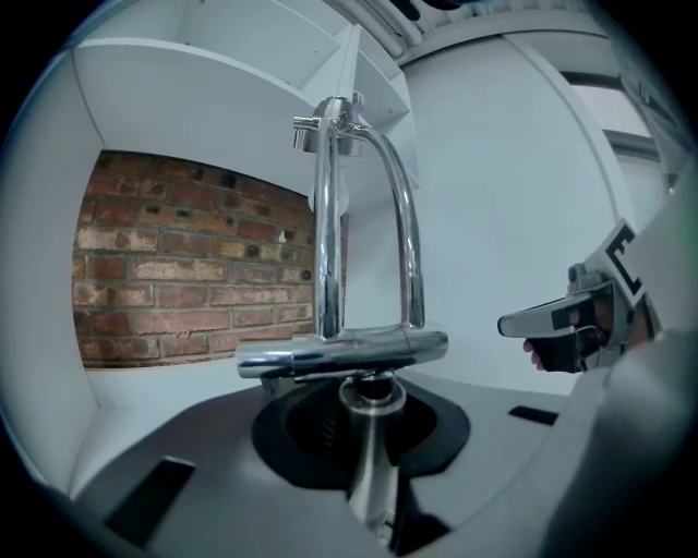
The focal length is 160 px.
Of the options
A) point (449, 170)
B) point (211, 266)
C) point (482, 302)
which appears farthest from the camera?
point (449, 170)

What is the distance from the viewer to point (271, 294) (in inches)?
16.95

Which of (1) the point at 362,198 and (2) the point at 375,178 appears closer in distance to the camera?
(2) the point at 375,178

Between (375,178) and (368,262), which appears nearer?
(375,178)

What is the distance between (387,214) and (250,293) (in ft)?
1.43

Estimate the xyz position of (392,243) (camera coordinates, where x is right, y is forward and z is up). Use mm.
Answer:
(113, 439, 103)

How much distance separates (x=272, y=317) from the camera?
434 millimetres

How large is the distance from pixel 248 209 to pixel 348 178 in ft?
0.88

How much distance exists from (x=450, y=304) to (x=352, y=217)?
0.42 metres

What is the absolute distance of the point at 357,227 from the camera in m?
0.53

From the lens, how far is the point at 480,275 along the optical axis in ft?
1.21

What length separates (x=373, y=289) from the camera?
0.48m

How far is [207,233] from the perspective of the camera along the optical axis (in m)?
0.30

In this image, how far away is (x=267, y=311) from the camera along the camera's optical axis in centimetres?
42.5

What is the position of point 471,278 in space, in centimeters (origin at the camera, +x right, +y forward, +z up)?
(32.5, 38.6, 0.7)

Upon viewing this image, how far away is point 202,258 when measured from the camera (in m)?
0.30

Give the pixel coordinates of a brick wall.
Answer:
[185, 263]

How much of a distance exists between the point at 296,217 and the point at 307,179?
15.0 centimetres
